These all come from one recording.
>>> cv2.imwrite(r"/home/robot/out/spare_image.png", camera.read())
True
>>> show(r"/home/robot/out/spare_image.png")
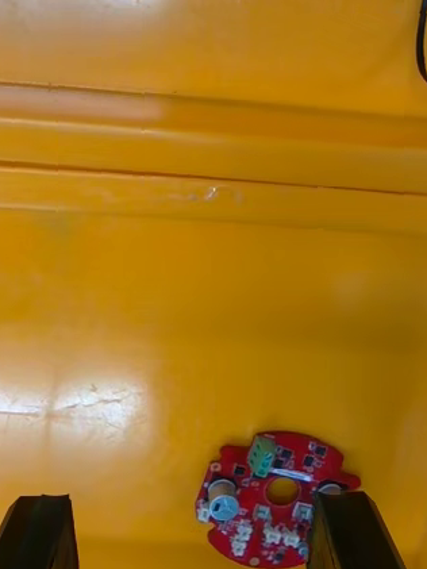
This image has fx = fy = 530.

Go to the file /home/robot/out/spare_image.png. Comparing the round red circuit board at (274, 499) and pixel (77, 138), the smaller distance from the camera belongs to pixel (77, 138).
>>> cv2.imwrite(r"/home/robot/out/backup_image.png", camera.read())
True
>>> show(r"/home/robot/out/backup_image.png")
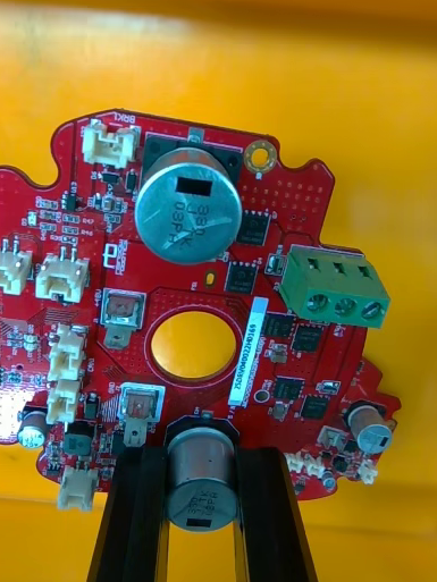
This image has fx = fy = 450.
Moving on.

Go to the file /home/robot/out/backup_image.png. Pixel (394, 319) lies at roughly 8.1 inches from the camera.
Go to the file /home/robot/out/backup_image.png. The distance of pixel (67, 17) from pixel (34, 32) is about 0.5 inches.
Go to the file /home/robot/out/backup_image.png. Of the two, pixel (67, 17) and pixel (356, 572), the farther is pixel (356, 572).
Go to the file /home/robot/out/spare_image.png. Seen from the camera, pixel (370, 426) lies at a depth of 11.9 inches.
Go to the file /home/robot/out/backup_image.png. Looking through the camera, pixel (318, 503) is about 10.5 inches away.
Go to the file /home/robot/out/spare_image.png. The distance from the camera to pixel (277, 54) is 8.8 inches.
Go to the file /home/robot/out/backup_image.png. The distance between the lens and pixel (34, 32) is 5.8 inches.
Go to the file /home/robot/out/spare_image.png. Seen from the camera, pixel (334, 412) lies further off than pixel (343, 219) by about 4.4 inches.
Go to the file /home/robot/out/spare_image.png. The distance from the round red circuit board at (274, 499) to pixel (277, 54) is 9.5 inches.
